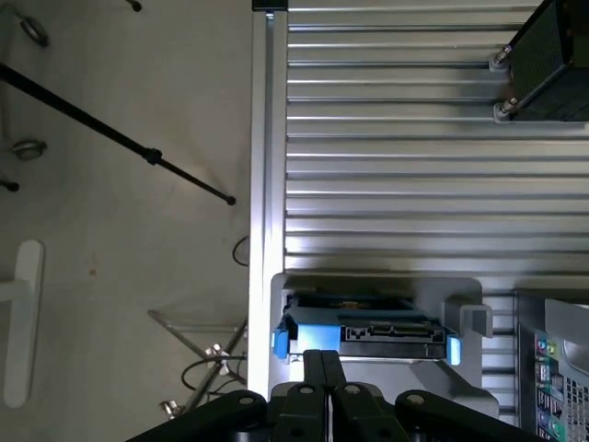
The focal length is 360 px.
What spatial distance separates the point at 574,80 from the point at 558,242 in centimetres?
16.4

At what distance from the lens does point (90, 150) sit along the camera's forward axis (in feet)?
4.201

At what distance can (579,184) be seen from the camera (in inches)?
14.66

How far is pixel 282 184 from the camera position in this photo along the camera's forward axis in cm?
38.5

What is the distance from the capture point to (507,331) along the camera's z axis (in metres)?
0.370

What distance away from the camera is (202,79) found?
1269 mm

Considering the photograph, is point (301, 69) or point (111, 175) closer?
point (301, 69)

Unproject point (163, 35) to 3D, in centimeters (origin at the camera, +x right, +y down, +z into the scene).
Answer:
(-46.7, -67.9, 128.4)

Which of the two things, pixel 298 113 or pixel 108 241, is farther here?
pixel 108 241

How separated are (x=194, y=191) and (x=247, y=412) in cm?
121.4

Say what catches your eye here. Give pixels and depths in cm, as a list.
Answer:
- black box [552, 64]: 29.7 cm
- ribbed metal table [396, 166]: 38.2 cm

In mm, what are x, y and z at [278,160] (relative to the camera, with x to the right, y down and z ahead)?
(-16, -69, 386)

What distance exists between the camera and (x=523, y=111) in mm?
346

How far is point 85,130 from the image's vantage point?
128.5cm

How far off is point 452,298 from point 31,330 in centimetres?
141.6

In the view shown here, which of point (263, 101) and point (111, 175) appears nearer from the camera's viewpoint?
point (263, 101)

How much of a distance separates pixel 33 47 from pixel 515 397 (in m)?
1.730

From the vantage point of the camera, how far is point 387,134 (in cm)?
38.3
